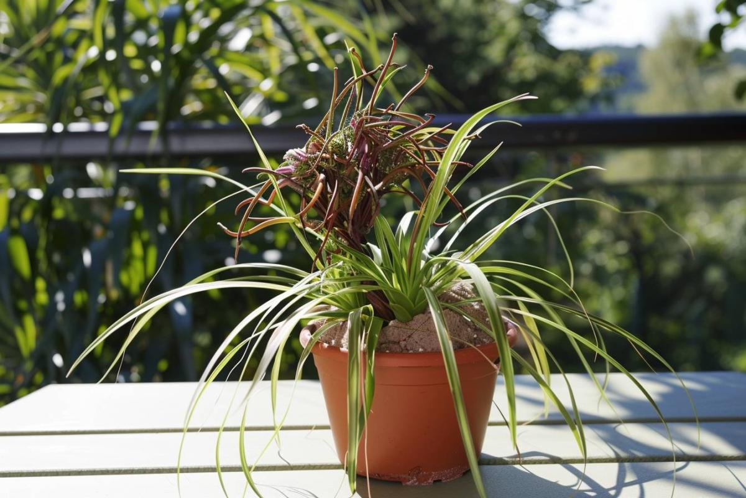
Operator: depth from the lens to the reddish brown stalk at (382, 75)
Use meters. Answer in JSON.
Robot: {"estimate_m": 0.864}
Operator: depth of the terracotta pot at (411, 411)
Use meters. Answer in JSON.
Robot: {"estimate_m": 0.875}
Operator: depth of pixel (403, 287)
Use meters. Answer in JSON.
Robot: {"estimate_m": 0.911}
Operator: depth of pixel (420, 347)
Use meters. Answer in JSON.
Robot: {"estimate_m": 0.881}
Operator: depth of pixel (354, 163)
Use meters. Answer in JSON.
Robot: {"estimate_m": 0.853}
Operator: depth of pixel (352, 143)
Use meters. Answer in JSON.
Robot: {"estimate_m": 0.863}
